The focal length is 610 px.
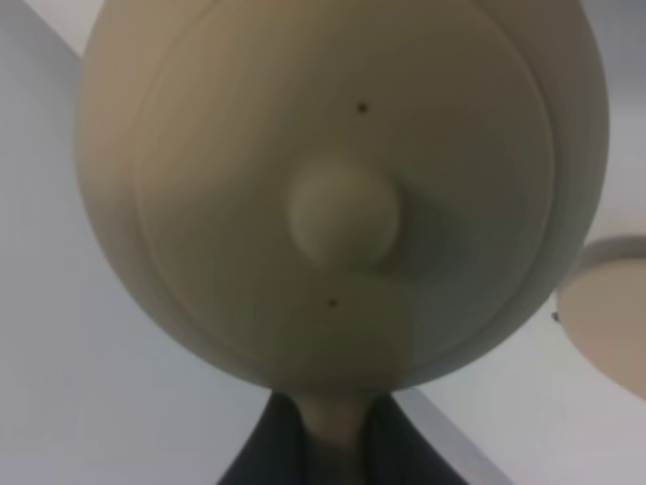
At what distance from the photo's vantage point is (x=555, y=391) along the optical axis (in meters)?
0.348

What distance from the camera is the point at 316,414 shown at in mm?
103

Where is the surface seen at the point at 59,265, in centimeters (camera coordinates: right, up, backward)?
(-18.4, -1.3, -42.2)

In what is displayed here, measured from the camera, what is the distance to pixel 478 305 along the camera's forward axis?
100 millimetres

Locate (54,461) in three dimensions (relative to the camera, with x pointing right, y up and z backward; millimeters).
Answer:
(-192, -150, -433)

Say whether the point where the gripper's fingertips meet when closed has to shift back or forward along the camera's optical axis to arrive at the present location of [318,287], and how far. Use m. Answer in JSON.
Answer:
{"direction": "back", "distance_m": 0.028}

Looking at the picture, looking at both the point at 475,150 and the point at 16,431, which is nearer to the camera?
the point at 475,150

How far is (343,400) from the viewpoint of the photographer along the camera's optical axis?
0.341 feet

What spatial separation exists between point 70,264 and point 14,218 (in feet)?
0.149

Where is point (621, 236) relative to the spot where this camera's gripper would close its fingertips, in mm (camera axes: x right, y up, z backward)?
(102, 33, -98)

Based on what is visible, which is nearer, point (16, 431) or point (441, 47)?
point (441, 47)

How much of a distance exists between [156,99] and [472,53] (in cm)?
4.4

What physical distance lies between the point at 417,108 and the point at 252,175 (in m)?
0.025

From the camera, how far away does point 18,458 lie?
422 millimetres

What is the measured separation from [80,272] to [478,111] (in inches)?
15.57

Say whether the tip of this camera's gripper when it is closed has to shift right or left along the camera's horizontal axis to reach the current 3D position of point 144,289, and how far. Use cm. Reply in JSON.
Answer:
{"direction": "left", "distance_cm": 3.3}

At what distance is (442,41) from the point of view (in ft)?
0.267

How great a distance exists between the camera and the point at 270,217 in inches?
3.58

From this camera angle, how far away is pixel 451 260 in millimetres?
95

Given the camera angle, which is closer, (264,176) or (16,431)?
(264,176)

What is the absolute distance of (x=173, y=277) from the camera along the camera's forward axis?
0.316 ft

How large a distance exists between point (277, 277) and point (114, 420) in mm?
402

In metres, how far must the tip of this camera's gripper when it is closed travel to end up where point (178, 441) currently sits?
0.386

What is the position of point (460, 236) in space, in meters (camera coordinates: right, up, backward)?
(0.020, 0.001, -0.093)
